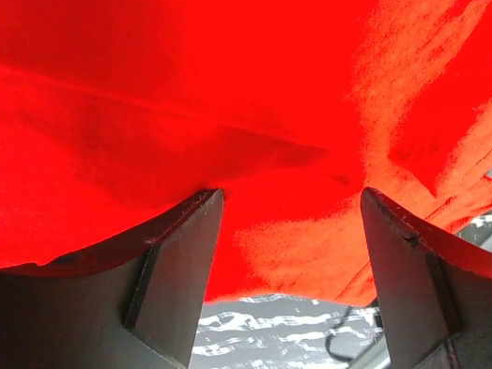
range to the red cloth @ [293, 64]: 113 millimetres.
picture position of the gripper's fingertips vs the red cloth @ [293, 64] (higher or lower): Lower.
